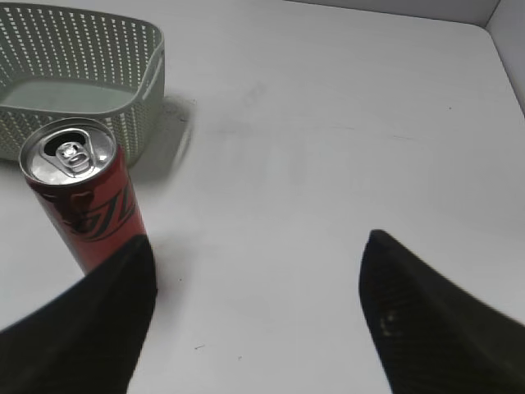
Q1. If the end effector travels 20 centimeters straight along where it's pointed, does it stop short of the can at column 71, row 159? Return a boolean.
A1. false

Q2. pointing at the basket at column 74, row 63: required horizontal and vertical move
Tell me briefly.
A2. Shift 20.4 centimeters left and 0.5 centimeters up.

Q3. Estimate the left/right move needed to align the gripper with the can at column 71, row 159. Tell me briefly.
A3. That's 9.6 centimeters left.

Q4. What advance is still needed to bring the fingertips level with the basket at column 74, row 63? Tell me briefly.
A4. Looks like 38.2 centimeters.

